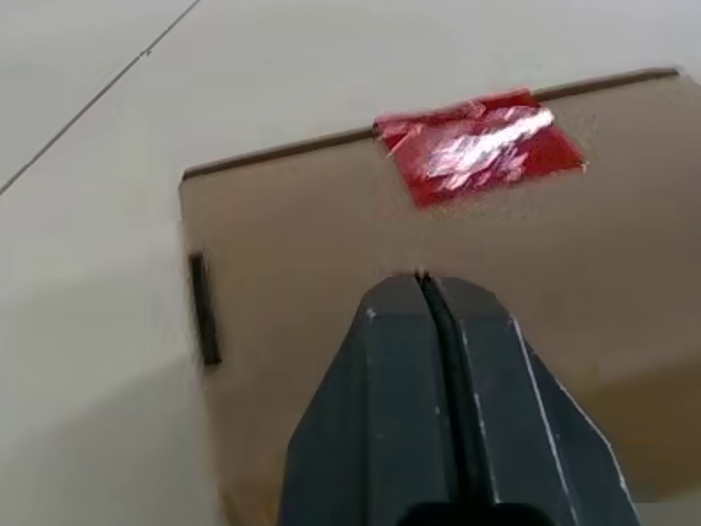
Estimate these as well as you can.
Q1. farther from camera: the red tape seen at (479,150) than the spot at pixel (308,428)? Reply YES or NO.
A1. YES

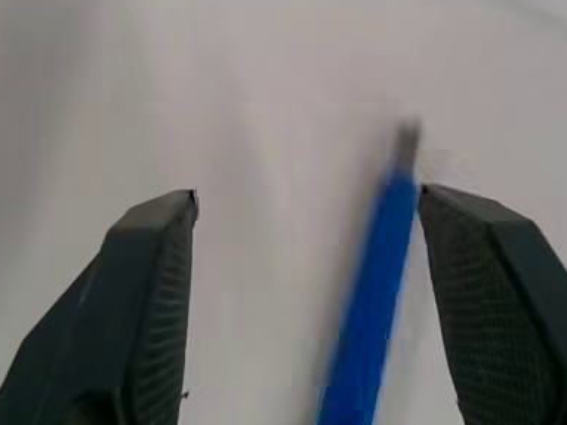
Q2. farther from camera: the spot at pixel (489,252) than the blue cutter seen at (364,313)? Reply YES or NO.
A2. NO

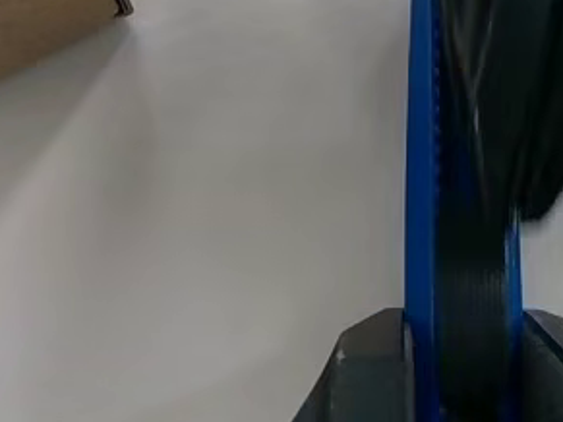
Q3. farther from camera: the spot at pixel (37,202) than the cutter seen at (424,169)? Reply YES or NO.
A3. YES

